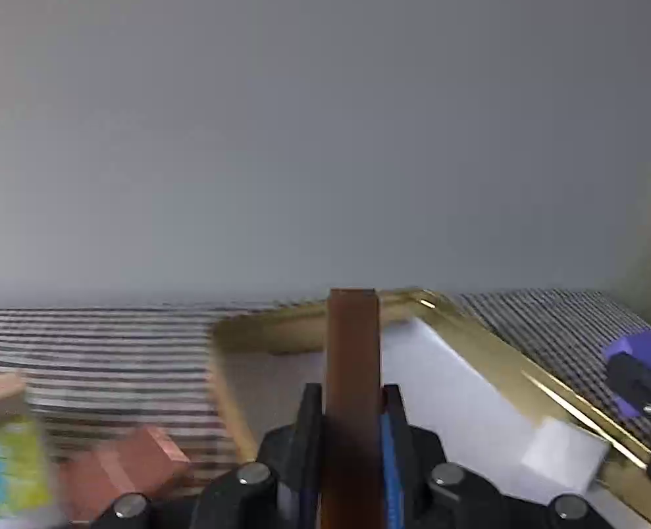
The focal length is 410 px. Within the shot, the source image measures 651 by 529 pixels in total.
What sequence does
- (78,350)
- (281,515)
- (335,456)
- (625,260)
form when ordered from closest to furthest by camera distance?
(281,515) → (335,456) → (78,350) → (625,260)

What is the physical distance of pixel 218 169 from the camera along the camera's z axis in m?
0.42

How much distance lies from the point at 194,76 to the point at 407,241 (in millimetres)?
313

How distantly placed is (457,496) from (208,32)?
430 millimetres

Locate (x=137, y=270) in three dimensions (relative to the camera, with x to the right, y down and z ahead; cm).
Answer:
(-22.1, 0.5, 44.1)

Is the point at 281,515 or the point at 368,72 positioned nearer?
the point at 281,515

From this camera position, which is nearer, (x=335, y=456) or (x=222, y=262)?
(x=335, y=456)

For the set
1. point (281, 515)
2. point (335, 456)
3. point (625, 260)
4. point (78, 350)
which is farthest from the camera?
point (625, 260)

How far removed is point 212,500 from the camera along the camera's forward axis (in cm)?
6.5

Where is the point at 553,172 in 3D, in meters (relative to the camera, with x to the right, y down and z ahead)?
(0.314, -0.134, 0.492)

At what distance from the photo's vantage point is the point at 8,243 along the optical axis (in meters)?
0.39

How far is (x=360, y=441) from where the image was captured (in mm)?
100

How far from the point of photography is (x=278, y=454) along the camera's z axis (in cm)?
8.7

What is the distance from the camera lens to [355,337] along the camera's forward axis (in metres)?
0.12

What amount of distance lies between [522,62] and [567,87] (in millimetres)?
85

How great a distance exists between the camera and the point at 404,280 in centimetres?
51.2

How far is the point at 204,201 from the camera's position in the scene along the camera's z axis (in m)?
0.43

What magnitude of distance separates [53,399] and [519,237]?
1.919 ft

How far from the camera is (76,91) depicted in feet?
1.14

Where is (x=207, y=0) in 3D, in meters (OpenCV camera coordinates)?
(-0.125, -0.270, 0.339)

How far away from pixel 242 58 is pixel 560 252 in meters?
0.52

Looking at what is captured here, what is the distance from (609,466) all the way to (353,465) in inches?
8.87

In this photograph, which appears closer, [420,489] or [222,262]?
[420,489]
